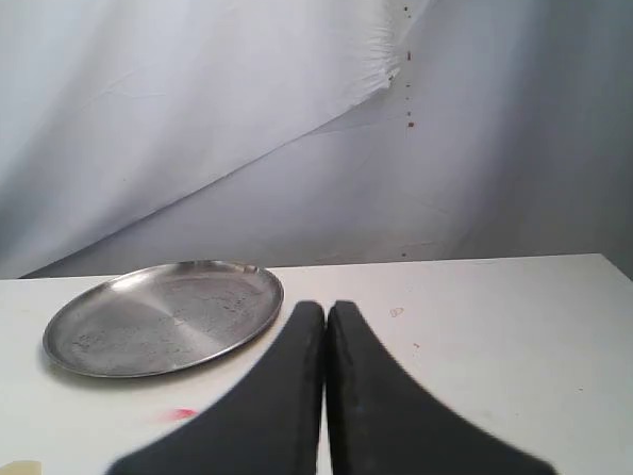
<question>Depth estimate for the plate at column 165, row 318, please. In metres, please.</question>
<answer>0.626 m</answer>
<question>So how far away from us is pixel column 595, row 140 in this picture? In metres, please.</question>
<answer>0.948 m</answer>
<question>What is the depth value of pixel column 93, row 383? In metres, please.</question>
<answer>0.520 m</answer>
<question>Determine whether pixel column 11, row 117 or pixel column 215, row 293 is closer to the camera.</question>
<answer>Pixel column 215, row 293</answer>
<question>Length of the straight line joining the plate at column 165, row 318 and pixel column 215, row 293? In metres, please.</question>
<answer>0.077 m</answer>
